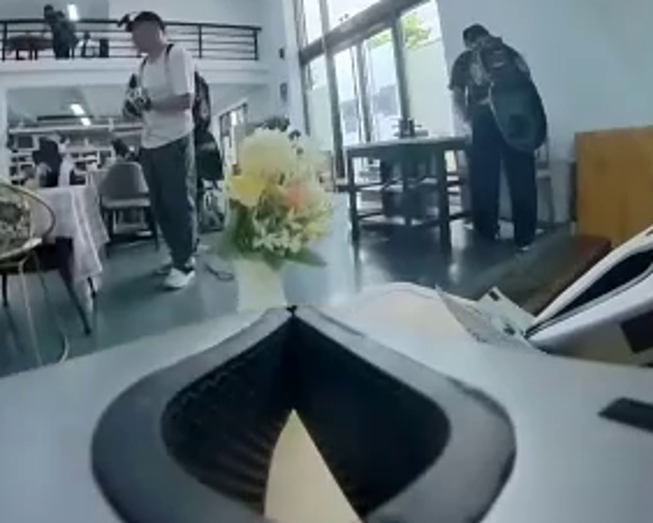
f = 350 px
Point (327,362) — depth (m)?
0.10 m
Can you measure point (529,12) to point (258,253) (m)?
3.30 m
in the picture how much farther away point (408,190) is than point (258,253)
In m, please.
2.06 m
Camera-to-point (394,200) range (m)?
2.72 m
